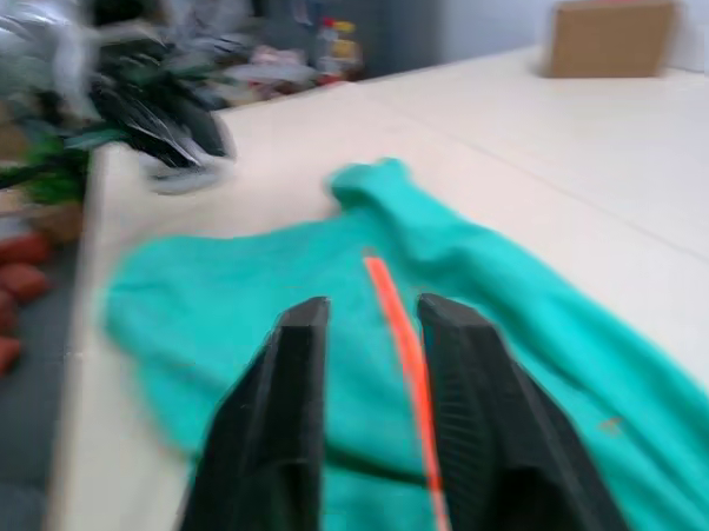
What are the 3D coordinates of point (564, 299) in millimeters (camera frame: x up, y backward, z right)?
(-17, -231, 105)

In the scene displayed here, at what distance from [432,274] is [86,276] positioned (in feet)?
0.88

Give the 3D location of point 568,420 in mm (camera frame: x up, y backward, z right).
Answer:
(-22, -66, 31)

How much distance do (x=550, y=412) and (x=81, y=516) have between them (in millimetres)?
212

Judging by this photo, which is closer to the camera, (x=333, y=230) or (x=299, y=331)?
(x=299, y=331)

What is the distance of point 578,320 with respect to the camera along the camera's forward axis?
0.735ft

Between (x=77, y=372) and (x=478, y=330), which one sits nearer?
(x=478, y=330)

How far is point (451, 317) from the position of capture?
0.271 ft

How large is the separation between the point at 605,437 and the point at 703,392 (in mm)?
47

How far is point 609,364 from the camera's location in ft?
0.68

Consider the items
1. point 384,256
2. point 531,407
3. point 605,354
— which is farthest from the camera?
point 384,256

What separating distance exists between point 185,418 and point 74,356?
0.380 ft

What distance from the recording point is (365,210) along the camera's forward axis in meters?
0.34

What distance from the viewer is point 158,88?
0.29 metres

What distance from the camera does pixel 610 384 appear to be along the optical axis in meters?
0.20

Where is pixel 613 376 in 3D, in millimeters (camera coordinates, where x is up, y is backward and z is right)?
(-49, -202, 114)

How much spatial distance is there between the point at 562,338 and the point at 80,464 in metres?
0.23

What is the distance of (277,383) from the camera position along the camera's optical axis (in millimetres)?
68

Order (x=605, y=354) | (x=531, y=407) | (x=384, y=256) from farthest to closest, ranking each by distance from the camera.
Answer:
1. (x=384, y=256)
2. (x=605, y=354)
3. (x=531, y=407)

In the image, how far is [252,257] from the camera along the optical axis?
1.060 feet

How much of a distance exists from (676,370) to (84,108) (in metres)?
0.35

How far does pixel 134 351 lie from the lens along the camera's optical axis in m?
0.27
